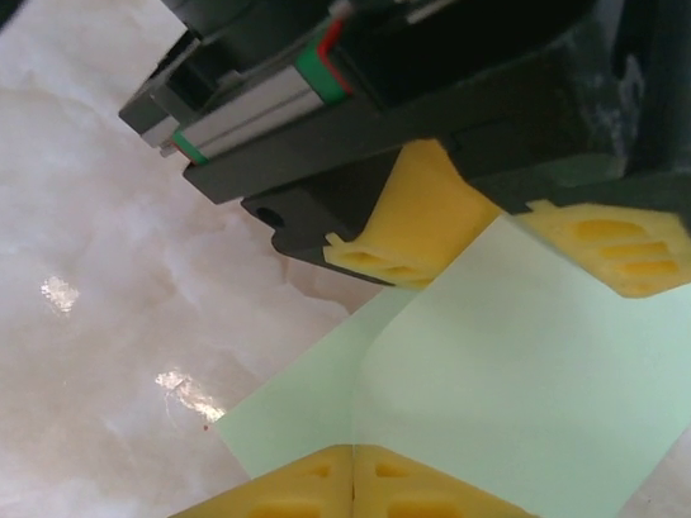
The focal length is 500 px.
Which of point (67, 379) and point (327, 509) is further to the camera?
point (67, 379)

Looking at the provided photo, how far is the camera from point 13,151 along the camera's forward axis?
0.160m

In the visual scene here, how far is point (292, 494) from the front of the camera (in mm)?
70

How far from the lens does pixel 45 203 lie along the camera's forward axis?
0.156 m

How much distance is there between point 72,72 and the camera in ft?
0.567

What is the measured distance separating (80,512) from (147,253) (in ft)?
0.243

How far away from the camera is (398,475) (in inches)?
3.00

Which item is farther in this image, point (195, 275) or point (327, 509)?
point (195, 275)

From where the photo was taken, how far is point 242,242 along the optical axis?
6.37 inches

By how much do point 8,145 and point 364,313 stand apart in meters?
0.125

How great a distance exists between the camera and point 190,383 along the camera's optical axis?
144 mm

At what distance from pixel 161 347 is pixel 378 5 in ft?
0.404

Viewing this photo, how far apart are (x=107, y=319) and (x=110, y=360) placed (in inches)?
0.48

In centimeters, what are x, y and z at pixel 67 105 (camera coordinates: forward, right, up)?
(16.8, -9.2, 5.1)

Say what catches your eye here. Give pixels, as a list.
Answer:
- sheet (543, 379)

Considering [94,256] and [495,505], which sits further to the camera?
[94,256]

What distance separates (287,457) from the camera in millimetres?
140

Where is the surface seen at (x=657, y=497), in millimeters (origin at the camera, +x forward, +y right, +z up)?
(155, 101, -77)
